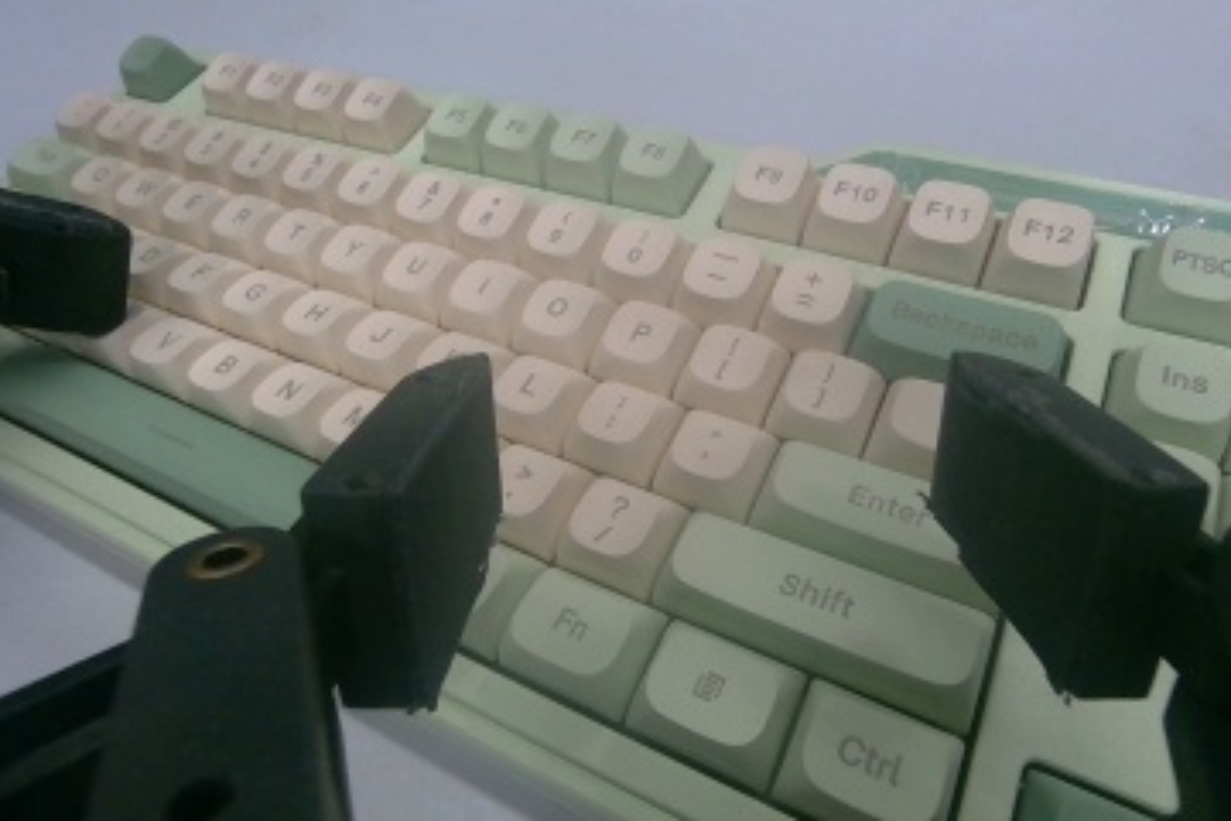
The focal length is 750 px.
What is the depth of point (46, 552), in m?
0.167
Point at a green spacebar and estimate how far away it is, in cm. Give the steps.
Position in the image: (227, 473)
Edge pixels: (127, 478), (164, 397)
Size in the image = sqrt((164 - 127)**2 + (478 - 397)**2) = 89 px
Actual size ~ 1.8 cm
Depth = focal length * actual size / size in the image = 750 * 1.8 / 89 = 15.2 cm
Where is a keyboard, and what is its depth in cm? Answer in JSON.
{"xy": [743, 658], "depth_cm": 10.9}
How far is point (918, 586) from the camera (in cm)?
11.6
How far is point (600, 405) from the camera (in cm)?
13.7
